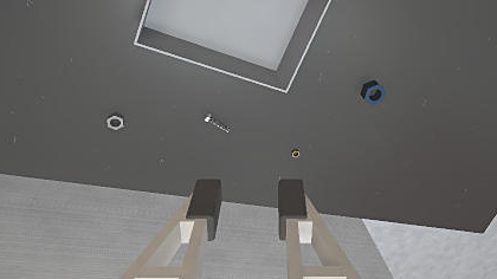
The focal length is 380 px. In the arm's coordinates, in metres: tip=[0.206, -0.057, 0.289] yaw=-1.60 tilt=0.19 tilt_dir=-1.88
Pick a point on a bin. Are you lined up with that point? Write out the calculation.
Bin: at (230, 10)
Spot straight below the gripper: (213, 5)
Error right in the picture ≈ 0.017 m
Error up in the picture ≈ -0.006 m
Picture right, in the arm's axes = (cos(yaw), sin(yaw)) = (cos(-1.60), sin(-1.60)) = (-0.029, -1.000)
Picture up, in the arm's axes = (-sin(yaw), cos(yaw)) = (1.000, -0.029)
Move = error right · picture right + error up · picture up = 0.017 · (-0.029, -1.000) + (-0.006) · (1.000, -0.029) = (-0.006, -0.017) m
Goal = tip + move = (0.206, -0.057) + (-0.006, -0.017) = (0.200, -0.074) m
Length of the move = √((-0.006)² + (-0.017)²) = 0.018 m
Lined up (within 0.02 m)? 0.018 < 0.02, so yes
